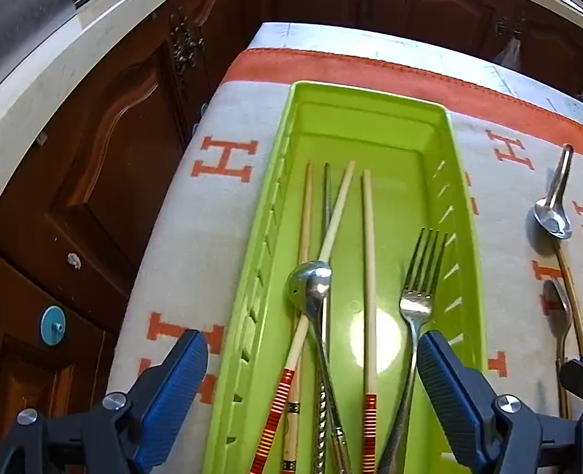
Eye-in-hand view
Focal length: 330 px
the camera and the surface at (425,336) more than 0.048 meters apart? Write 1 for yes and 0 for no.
1
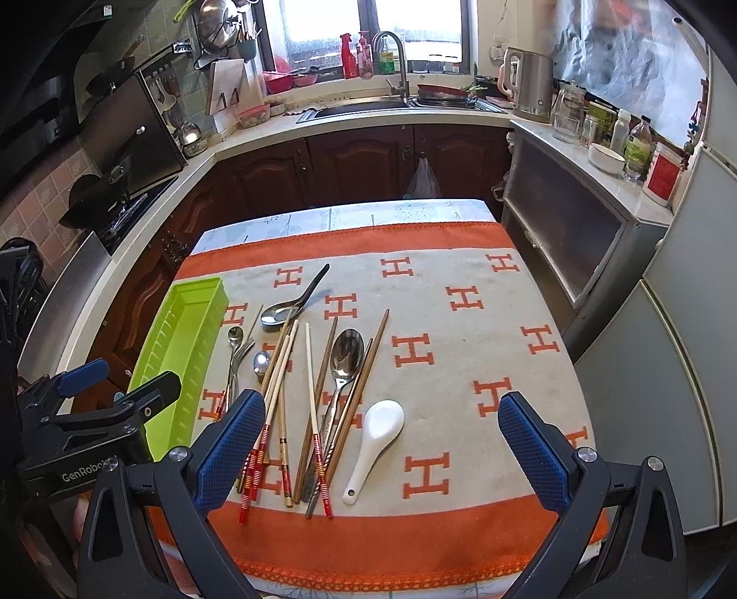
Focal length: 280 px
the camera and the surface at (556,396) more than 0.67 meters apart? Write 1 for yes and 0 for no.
0
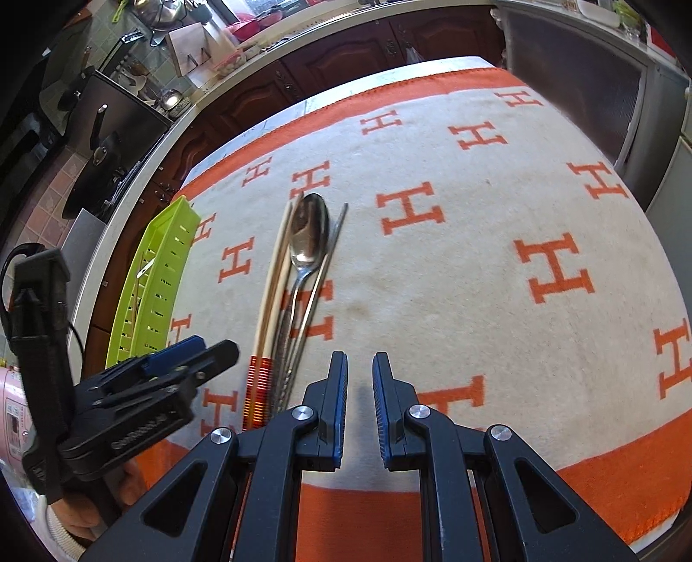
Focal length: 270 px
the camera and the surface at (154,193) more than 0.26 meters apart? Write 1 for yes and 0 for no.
1
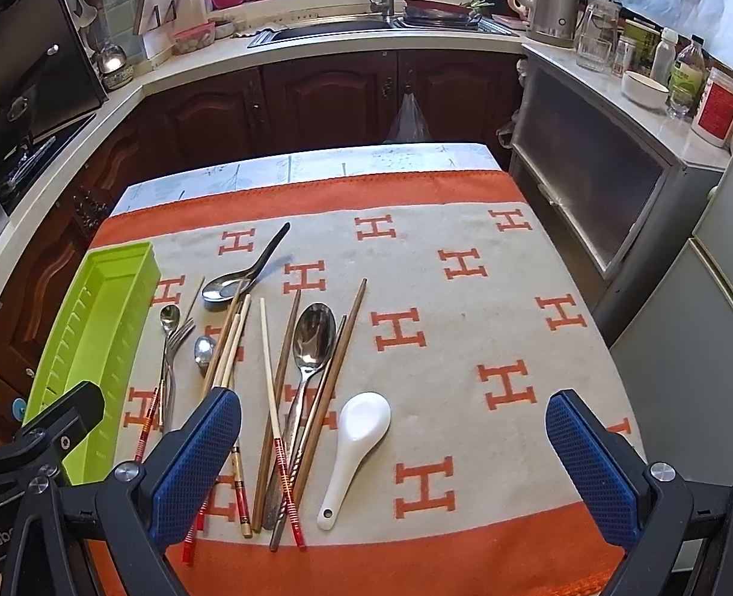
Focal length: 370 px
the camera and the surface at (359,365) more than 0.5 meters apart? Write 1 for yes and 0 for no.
0
